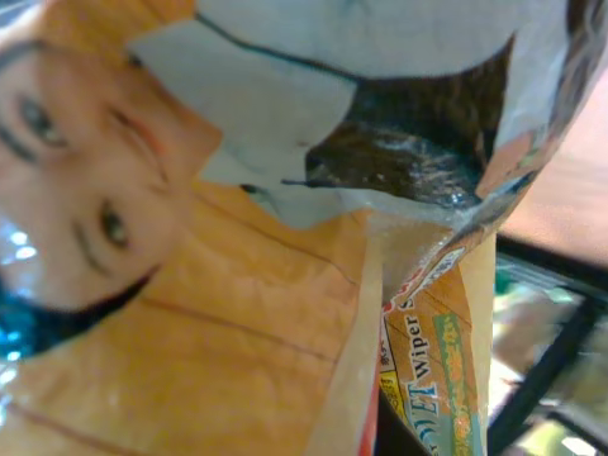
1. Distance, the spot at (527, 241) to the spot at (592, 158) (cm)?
16.7 centimetres
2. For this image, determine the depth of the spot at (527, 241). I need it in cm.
37.3 centimetres
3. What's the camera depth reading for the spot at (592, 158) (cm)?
22.1 centimetres
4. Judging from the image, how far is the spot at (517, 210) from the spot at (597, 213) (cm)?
7.2 centimetres
